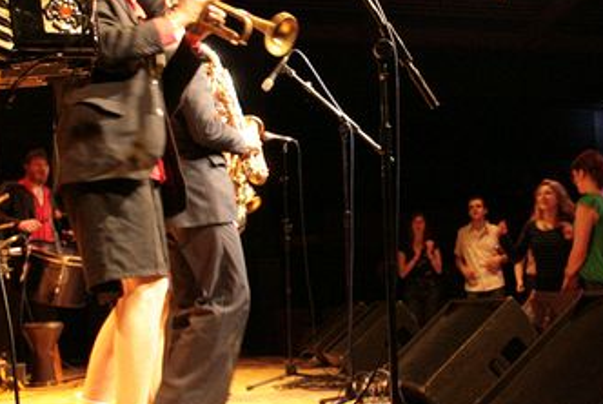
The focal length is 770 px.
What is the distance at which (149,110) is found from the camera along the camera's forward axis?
8.85 feet

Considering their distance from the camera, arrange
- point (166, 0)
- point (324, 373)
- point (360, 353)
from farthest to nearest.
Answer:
1. point (324, 373)
2. point (360, 353)
3. point (166, 0)

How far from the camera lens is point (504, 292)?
8647 millimetres

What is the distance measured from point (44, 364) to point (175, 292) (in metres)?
4.05

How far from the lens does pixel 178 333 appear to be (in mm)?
3624

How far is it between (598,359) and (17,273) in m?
6.88

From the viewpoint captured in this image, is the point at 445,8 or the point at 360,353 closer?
the point at 360,353

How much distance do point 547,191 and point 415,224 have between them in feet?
12.4

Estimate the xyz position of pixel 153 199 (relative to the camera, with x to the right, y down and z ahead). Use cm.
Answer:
(-49, -1, 275)

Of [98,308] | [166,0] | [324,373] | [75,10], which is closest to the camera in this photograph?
[75,10]

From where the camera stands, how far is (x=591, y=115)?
37.9 ft

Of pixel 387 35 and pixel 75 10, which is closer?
pixel 75 10

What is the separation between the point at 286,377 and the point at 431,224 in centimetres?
501

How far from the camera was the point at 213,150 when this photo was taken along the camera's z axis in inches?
139

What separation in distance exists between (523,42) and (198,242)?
809 centimetres

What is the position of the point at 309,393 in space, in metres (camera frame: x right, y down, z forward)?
(0.08, 1.35, 5.53)

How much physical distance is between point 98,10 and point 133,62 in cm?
29

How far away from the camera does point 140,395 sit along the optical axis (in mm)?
2707

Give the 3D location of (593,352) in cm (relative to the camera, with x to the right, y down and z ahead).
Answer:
(94, 49, 239)

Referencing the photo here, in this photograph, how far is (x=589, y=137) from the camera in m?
11.5

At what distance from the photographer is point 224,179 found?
3625mm

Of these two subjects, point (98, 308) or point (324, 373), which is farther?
point (98, 308)

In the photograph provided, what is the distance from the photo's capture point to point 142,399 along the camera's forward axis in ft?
8.89
